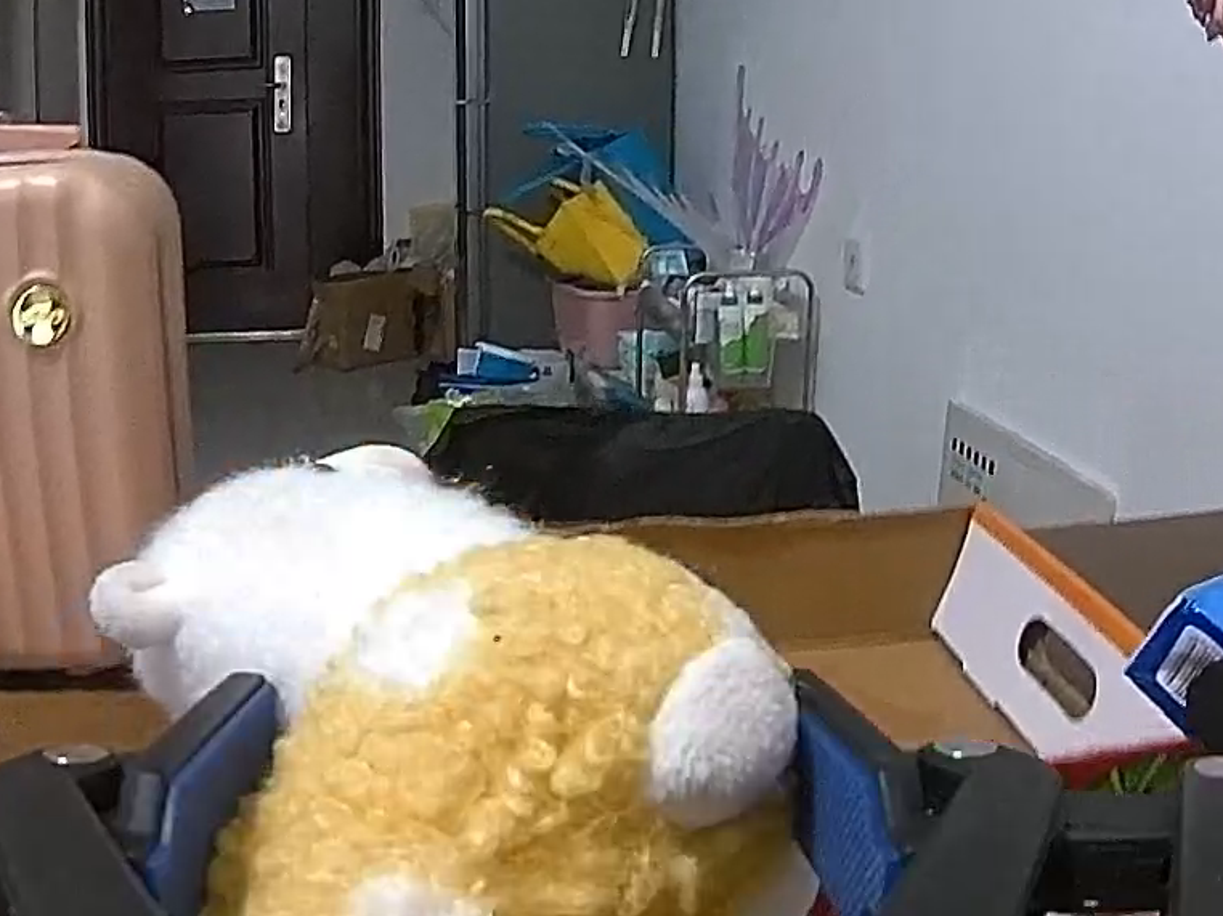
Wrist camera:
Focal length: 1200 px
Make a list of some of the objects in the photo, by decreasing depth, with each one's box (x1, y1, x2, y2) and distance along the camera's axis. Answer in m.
1. cardboard box: [300, 268, 438, 371], 4.237 m
2. black bag: [429, 406, 859, 525], 1.342 m

